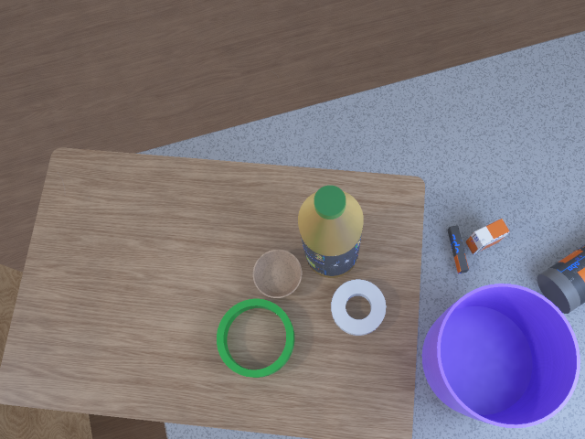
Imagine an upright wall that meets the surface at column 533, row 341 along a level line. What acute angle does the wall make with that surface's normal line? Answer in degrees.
87 deg
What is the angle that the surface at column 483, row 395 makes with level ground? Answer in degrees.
0 deg
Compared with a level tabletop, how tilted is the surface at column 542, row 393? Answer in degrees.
88 deg
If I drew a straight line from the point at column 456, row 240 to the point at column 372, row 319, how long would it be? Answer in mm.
146 millimeters
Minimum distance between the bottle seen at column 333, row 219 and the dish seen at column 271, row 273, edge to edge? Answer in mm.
10 millimeters
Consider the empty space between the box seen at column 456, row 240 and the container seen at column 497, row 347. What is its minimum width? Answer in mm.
39 millimeters
